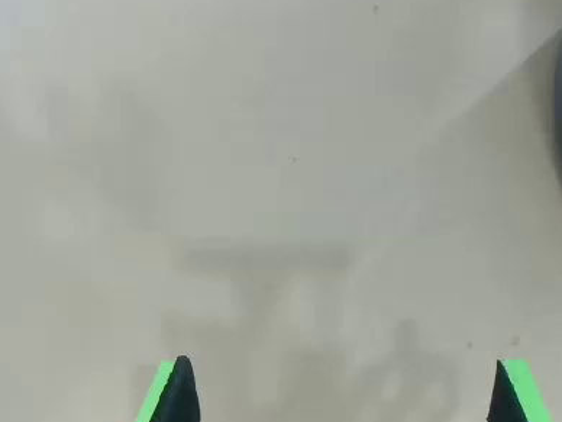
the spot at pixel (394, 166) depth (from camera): 10 inches
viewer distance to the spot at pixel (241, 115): 10 inches
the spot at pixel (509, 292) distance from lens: 10 inches
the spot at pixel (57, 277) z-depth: 9 inches
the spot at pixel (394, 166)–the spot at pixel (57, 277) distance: 7 inches
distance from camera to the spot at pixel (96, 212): 10 inches
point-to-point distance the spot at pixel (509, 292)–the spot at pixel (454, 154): 3 inches
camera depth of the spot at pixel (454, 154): 10 inches
